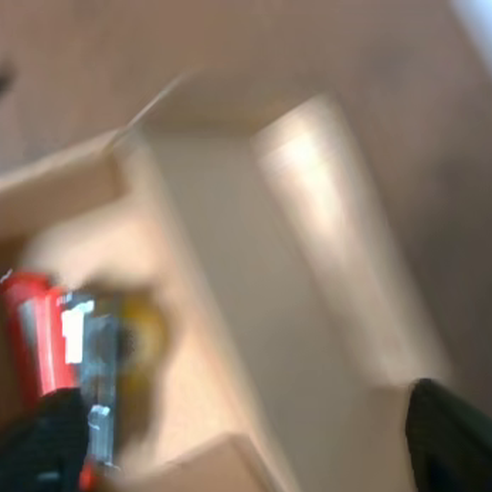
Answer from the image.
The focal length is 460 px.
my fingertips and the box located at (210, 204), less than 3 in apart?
nope
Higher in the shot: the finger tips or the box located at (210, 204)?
the box located at (210, 204)
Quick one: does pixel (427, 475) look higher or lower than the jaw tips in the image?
lower
